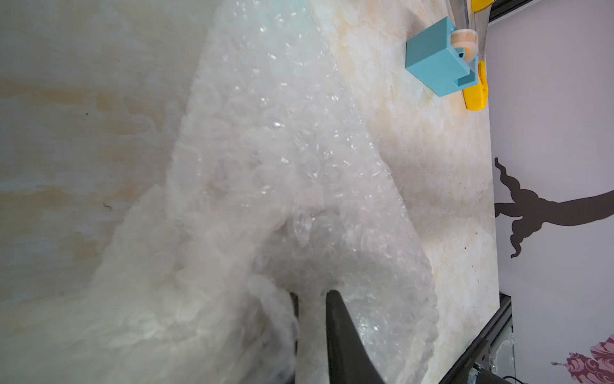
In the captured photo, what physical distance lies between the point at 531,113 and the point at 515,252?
34.0 cm

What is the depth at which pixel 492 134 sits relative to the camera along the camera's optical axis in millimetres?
605

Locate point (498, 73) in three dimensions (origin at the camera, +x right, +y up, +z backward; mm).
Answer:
(531, 295, -596)

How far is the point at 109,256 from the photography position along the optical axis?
11.9 cm

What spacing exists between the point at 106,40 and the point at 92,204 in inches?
3.41

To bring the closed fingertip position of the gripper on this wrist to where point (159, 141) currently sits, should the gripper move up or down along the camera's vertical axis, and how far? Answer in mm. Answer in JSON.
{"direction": "up", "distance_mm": 77}

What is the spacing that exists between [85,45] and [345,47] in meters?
0.217

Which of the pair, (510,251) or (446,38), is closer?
(446,38)

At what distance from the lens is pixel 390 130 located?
0.938ft

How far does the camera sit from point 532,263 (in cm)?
55.1

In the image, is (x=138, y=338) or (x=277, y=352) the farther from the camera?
(x=138, y=338)

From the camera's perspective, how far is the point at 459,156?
424 millimetres

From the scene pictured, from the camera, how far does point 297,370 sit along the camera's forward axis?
0.109 metres

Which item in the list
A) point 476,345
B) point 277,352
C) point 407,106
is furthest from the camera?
point 476,345

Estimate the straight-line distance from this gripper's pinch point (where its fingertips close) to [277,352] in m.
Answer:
0.034

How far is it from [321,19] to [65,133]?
0.222 meters

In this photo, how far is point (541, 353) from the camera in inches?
21.33

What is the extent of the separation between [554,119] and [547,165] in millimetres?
105

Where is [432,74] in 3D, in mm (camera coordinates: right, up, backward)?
(187, 157, -321)

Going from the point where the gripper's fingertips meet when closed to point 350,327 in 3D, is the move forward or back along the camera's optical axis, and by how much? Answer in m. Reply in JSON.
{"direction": "back", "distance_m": 0.022}

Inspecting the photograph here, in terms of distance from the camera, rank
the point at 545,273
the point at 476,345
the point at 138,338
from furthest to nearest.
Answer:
1. the point at 545,273
2. the point at 476,345
3. the point at 138,338

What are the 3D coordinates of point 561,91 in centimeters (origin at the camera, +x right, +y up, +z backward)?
(60.3, 21.2, -50.7)

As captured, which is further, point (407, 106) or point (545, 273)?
point (545, 273)

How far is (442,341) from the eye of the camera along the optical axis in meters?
0.352

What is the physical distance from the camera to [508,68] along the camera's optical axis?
1.898ft

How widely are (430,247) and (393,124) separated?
7.62 inches

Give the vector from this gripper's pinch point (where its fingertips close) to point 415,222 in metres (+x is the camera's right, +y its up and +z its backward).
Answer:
(0.157, 0.001, -0.217)
